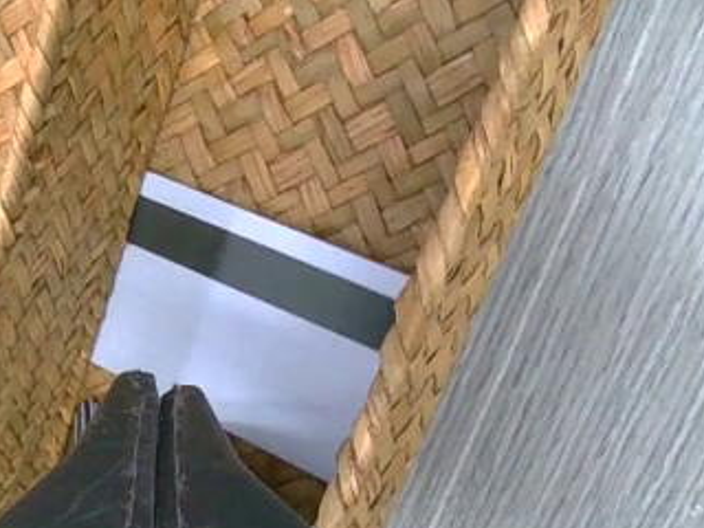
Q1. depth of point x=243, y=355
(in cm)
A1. about 23.2 centimetres

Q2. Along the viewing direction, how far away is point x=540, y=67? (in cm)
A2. about 15.7 centimetres

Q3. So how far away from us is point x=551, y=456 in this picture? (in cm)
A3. about 21.9 centimetres

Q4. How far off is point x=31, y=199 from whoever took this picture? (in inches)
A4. about 7.2 inches

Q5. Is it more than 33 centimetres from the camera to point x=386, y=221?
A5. no

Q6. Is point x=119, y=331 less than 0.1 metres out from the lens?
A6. no

